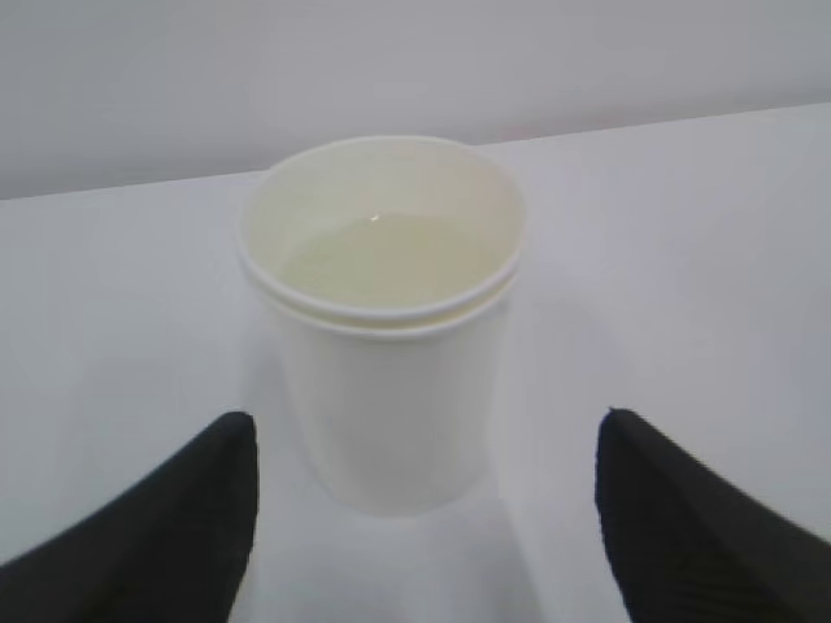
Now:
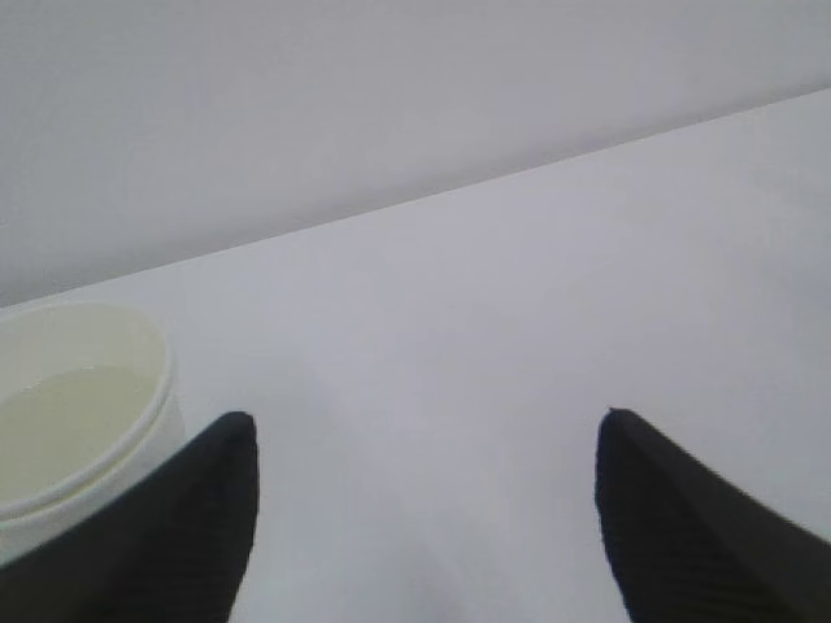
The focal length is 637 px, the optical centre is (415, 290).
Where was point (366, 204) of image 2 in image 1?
[602, 123]
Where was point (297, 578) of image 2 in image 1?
[555, 486]
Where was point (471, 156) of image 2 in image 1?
[733, 82]
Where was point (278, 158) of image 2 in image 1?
[524, 57]
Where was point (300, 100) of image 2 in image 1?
out of view
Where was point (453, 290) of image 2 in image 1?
[715, 222]
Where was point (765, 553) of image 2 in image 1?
on the gripper
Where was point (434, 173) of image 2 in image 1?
[685, 97]
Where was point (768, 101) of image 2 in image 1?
out of view
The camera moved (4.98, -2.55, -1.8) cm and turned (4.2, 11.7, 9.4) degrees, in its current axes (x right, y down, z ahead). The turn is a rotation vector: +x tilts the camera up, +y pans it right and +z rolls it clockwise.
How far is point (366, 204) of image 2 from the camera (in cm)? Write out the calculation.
In image 1: (602, 123)
Lens distortion: small
Without the rotation = (602, 123) rotated by (-4.2, -11.7, -9.4) degrees = (441, 160)
Parallax in x = 441 - 366 = 75 px
Pixels from centre = 441 - 415 = 26 px
Depth = (focal length · move right - pixels from centre · move ahead) / parallax = (637 · 4.98 - 26 · (-1.8)) / 75 = (3172.26 - (-46.8)) / 75 = 3219.06 / 75 = 42.9 cm
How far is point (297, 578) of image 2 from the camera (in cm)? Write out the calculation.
In image 1: (555, 486)
Lens distortion: small
Without the rotation = (555, 486) rotated by (-4.2, -11.7, -9.4) degrees = (459, 517)
Parallax in x = 459 - 297 = 162 px
Pixels from centre = 459 - 415 = 44 px
Depth = (focal length · move right - pixels from centre · move ahead) / parallax = (637 · 4.98 - 44 · (-1.8)) / 162 = (3172.26 - (-79.2)) / 162 = 3251.46 / 162 = 20.1 cm
